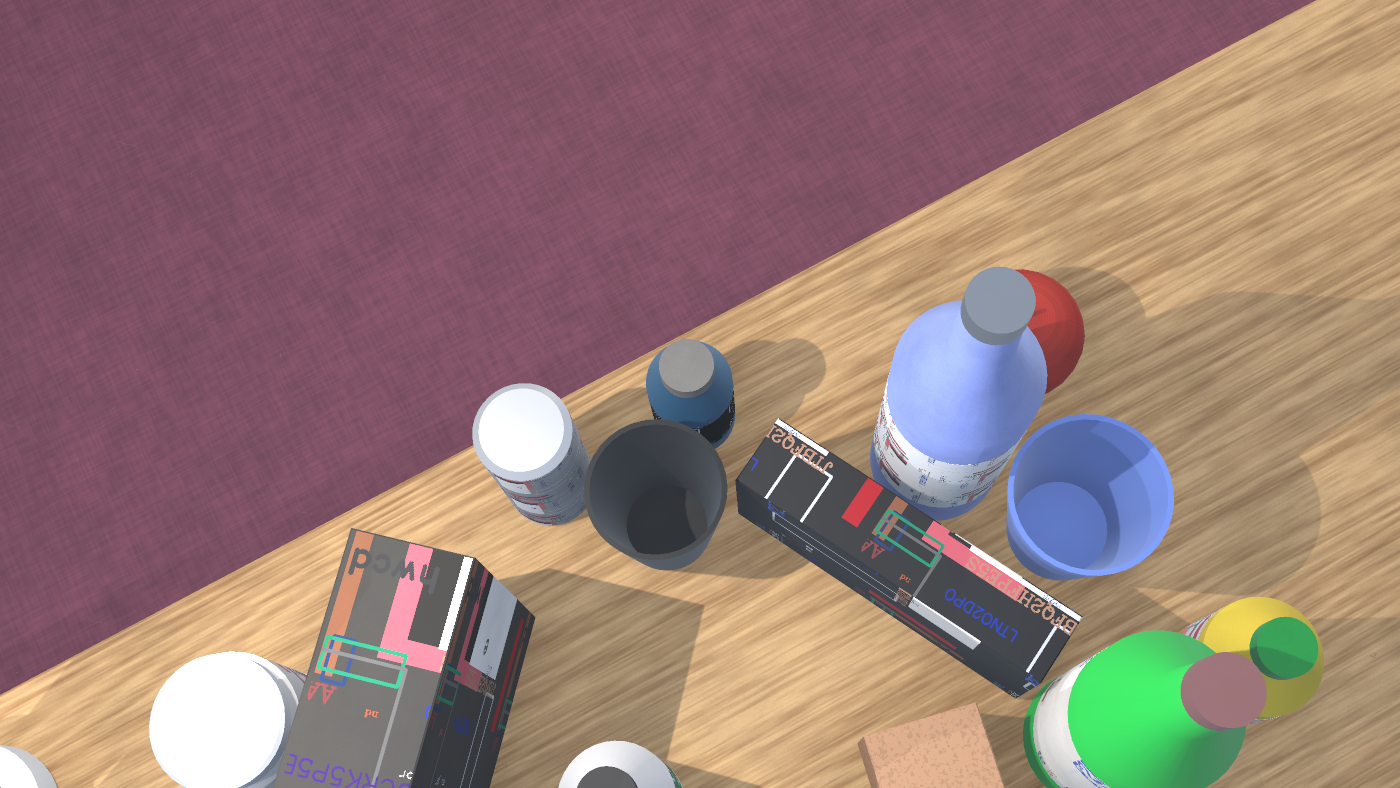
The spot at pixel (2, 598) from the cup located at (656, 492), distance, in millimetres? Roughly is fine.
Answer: 996 mm
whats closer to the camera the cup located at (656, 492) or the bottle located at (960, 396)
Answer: the bottle
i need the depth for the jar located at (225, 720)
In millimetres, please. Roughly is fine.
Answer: 840 mm
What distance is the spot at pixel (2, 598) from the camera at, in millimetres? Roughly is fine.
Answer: 1713 mm
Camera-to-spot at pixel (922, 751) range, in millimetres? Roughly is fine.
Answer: 897 mm
